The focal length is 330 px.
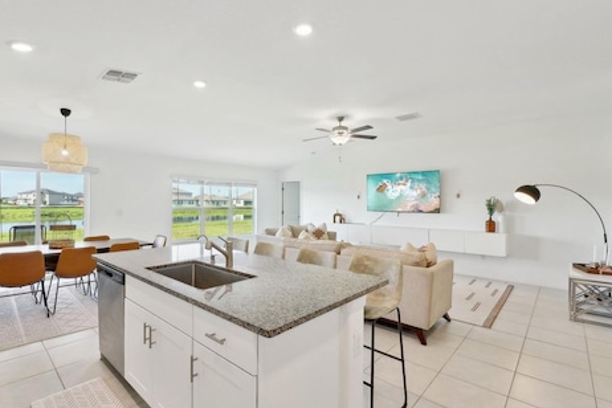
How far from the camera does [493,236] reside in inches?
218

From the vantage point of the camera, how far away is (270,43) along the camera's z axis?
2.48m

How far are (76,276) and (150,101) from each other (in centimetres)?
229

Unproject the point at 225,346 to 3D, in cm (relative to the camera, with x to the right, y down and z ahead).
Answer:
(-36, 62, 140)

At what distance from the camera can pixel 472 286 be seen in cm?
531

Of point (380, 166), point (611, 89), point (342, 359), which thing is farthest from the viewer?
point (380, 166)

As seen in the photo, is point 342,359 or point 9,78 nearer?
point 342,359

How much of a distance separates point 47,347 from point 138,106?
2.72 metres

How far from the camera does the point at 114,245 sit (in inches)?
162

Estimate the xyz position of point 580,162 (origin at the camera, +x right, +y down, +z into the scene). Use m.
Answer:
(3.90, -0.62, 5.17)

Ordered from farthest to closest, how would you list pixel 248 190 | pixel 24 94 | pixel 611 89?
pixel 248 190 → pixel 611 89 → pixel 24 94

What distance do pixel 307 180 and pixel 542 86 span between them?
5307 millimetres

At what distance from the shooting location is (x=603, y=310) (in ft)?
13.9

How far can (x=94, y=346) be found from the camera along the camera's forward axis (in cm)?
284

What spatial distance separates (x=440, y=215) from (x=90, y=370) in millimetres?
5771

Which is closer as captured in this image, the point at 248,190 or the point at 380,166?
the point at 380,166

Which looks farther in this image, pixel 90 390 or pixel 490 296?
pixel 490 296

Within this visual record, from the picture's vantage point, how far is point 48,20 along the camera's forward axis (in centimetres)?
191

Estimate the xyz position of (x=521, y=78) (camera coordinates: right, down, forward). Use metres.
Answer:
(2.14, -1.27, 3.54)

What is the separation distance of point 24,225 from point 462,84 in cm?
669

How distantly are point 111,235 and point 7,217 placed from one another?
166 cm

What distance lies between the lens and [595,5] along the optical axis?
7.43ft

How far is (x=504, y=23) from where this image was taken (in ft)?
7.89
